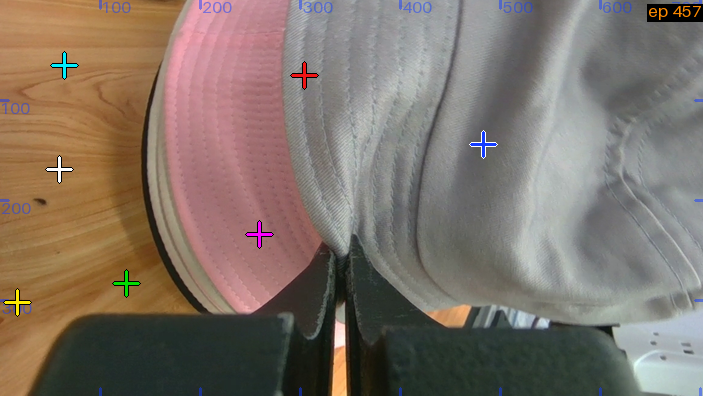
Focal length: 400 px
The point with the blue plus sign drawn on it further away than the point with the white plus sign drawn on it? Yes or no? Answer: No.
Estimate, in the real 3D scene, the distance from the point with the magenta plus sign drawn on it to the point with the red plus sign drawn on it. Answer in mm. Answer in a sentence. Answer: Taking depth into account, the point with the magenta plus sign drawn on it and the point with the red plus sign drawn on it are 66 mm apart.
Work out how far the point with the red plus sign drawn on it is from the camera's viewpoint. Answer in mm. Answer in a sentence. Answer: The point with the red plus sign drawn on it lies at roughly 124 mm from the camera.
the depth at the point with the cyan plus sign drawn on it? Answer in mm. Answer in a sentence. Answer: The depth at the point with the cyan plus sign drawn on it is 230 mm.
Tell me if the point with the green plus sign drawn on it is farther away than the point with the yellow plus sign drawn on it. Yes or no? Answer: Yes.
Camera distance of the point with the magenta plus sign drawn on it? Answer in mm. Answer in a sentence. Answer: The point with the magenta plus sign drawn on it sits 157 mm from the camera.
